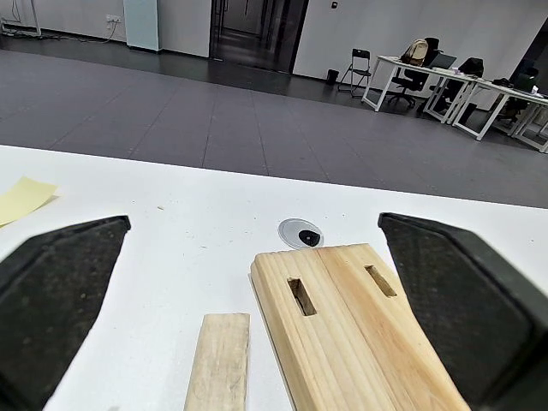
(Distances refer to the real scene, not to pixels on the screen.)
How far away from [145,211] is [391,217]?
0.301 metres

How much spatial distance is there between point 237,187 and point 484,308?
36.5 cm

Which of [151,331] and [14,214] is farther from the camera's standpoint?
[14,214]

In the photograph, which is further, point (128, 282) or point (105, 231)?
point (128, 282)

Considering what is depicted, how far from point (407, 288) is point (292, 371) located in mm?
139

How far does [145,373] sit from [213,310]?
0.214ft

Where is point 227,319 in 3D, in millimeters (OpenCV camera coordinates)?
(-34, 85, 209)

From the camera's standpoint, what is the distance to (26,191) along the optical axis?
0.999 feet

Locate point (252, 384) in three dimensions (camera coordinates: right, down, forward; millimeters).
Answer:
(-13, 122, 186)

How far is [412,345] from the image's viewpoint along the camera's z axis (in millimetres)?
204

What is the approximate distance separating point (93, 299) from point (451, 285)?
0.097 metres

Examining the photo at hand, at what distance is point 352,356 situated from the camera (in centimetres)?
18.9

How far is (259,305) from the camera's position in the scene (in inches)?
9.45

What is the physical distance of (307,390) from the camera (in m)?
0.168

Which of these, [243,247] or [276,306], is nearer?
[276,306]

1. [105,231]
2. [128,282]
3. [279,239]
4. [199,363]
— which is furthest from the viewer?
[279,239]

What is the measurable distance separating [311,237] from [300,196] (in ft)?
0.327

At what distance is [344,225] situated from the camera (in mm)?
375

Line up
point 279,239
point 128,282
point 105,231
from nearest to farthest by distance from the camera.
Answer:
point 105,231 → point 128,282 → point 279,239

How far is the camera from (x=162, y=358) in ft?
0.626

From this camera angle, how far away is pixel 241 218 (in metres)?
0.342

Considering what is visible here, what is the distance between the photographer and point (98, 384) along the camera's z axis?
0.171 metres

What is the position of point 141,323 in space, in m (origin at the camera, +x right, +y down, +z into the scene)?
(-0.102, 0.087, 0.208)
